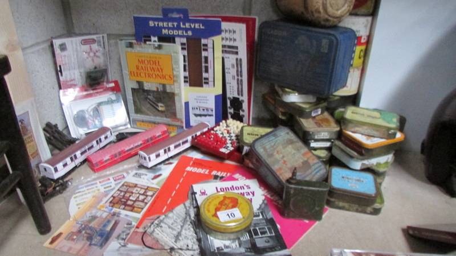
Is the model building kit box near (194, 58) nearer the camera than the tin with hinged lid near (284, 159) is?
No
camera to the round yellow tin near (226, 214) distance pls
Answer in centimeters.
Close to 74 centimeters.
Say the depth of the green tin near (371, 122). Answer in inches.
Depth: 33 inches.
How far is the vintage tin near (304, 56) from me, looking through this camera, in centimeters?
Depth: 87 centimeters.
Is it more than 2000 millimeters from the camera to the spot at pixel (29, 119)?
No
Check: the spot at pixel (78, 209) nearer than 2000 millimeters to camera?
Yes
